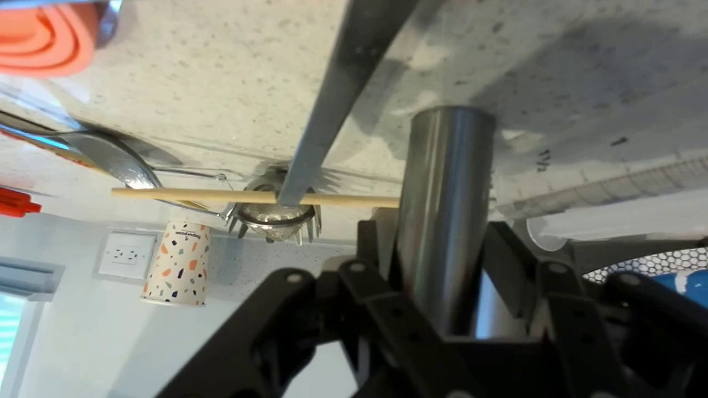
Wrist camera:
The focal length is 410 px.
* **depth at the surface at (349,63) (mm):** 97
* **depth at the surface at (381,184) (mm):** 249
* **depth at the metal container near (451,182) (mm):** 139
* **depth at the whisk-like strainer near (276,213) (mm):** 230
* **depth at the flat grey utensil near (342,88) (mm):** 105
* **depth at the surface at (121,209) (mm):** 518
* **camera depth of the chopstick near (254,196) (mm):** 212
